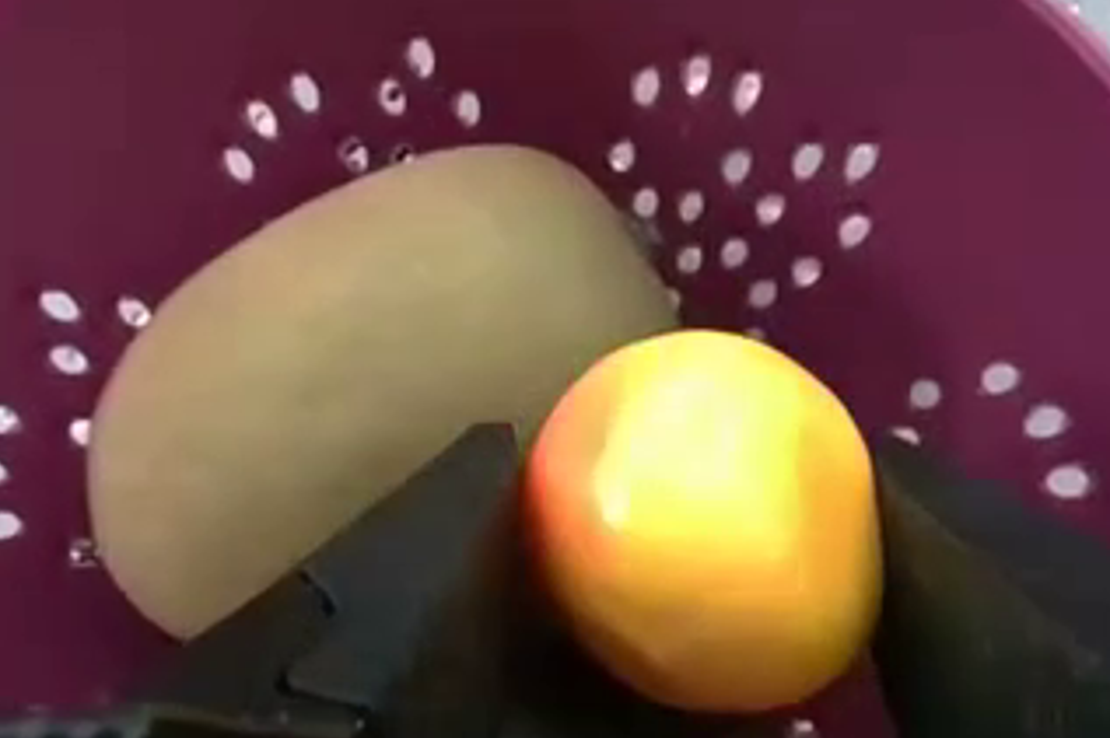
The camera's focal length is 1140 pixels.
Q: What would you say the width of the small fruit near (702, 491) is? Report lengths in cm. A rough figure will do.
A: 3cm
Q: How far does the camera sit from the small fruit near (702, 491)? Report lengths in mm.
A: 85mm
